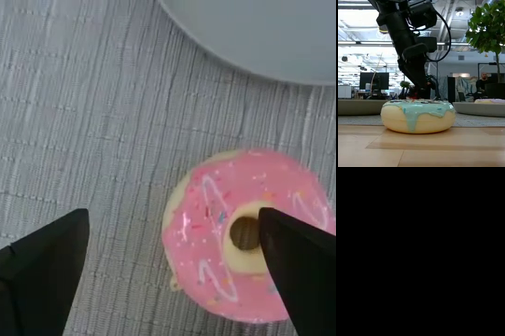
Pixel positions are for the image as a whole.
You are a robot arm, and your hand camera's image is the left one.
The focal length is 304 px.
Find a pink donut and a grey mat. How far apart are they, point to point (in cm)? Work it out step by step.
Pink donut: at (221, 244), depth ≈ 13.5 cm
Grey mat: at (82, 122), depth ≈ 16.9 cm
Gap in the image plane ≈ 9.2 cm
Depth gap = 16.9 - 13.5 = 3.4 cm
Total distance = sqrt(gap in the image plane^2 + depth gap^2) = sqrt(9.2^2 + 3.4^2) = 9.8 cm
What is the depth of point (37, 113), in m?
0.171
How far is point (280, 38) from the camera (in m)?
0.161
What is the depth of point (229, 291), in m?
0.132
